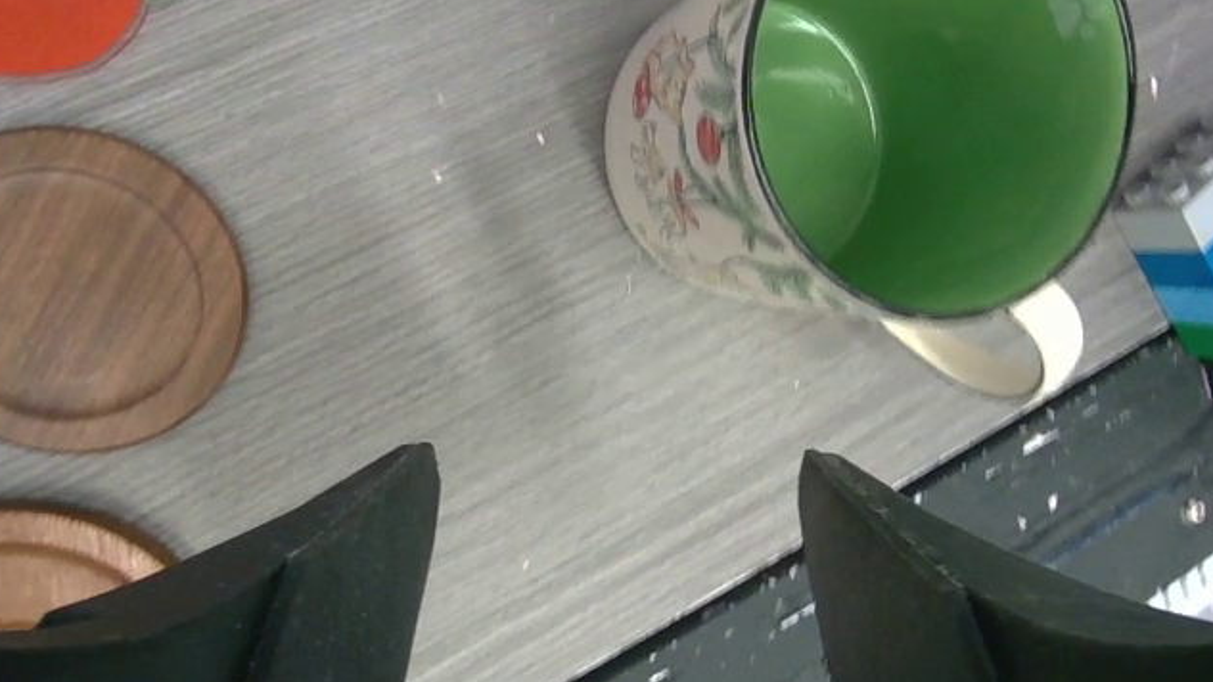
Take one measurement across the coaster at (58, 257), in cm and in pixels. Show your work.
Real span ≈ 8.7 cm
Edges: (59, 129), (59, 449)
Apparent span = 449 - 129 = 320 px
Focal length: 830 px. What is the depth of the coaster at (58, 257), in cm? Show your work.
Depth = focal length × real span / apparent span = 830 × 8.7 / 320 = 22.6 cm
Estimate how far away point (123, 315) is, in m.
0.23
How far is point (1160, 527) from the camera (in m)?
0.36
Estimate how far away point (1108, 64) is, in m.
0.19
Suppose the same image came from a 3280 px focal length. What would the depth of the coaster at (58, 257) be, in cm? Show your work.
Depth = focal length × real span / apparent span = 3280 × 8.7 / 320 = 89.2 cm
